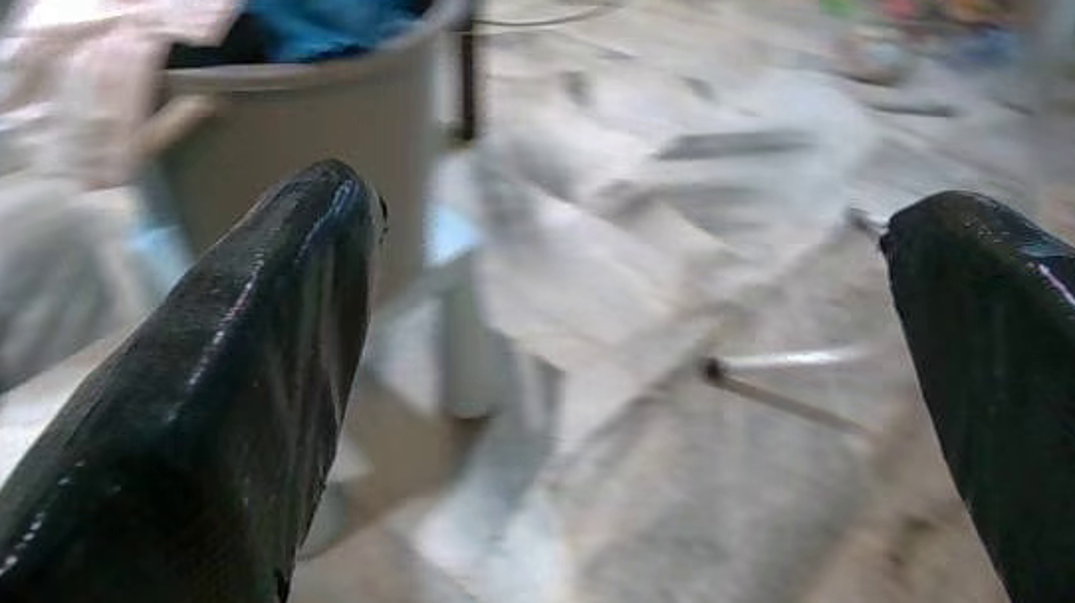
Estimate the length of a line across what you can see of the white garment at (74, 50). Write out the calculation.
Real size: about 10.9 cm
Endpoints: (8, 14), (156, 95)
Size in the image = sqrt((156 - 8)^2 + (95 - 14)^2) = 169 px
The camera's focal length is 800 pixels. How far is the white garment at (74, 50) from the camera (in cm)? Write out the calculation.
Depth = focal length * real size / size in the image = 800 * 10.9 / 169 = 51.6 cm
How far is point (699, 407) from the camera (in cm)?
106.9
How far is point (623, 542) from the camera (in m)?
0.913
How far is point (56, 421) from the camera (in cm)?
5.9
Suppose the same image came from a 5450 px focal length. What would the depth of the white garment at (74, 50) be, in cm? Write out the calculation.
Depth = focal length * real size / size in the image = 5450 * 10.9 / 169 = 351.5 cm
